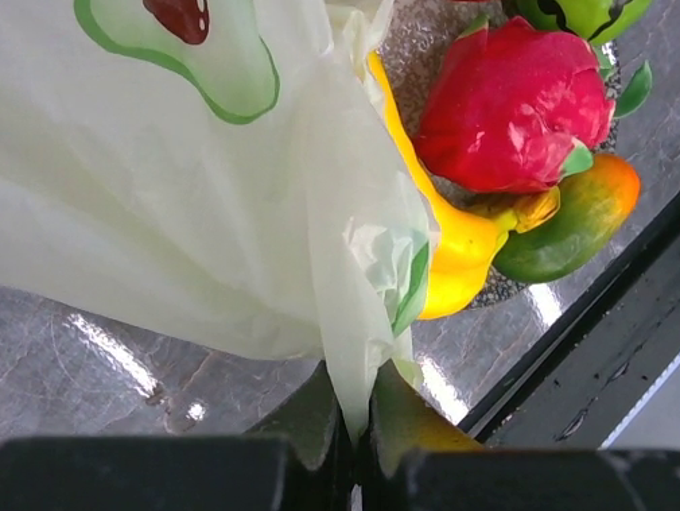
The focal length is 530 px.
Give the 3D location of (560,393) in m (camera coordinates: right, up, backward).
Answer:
(0.195, -0.121, -0.452)

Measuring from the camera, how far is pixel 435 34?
1.082 ft

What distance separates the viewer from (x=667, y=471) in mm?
32

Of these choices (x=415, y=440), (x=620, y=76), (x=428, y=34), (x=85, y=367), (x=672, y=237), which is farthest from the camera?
(x=672, y=237)

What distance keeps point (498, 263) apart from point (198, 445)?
33.7 cm

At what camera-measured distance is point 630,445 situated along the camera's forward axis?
1.675ft

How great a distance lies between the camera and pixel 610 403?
0.483 m

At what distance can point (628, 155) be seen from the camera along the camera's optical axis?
17.30 inches

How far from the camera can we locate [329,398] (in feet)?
0.319

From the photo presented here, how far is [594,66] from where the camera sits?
0.891 feet

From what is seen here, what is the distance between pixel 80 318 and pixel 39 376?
1.42 inches

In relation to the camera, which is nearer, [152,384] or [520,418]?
[152,384]

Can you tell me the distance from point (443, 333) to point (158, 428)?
0.663 feet

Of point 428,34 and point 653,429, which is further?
point 653,429

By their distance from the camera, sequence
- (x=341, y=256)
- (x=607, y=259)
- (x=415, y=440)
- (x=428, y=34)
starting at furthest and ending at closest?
(x=607, y=259) → (x=428, y=34) → (x=341, y=256) → (x=415, y=440)

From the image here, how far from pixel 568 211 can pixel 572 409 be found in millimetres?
217

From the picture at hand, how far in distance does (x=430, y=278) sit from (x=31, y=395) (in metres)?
0.219

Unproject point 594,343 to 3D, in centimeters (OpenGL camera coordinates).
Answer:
(22.9, -7.9, -46.1)

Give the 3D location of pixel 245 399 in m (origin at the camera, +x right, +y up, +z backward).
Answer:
(-0.058, -0.089, -0.326)

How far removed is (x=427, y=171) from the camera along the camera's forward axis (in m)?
0.295

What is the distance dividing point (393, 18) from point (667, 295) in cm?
38.1

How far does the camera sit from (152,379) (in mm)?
299

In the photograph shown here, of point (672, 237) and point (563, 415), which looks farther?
point (672, 237)
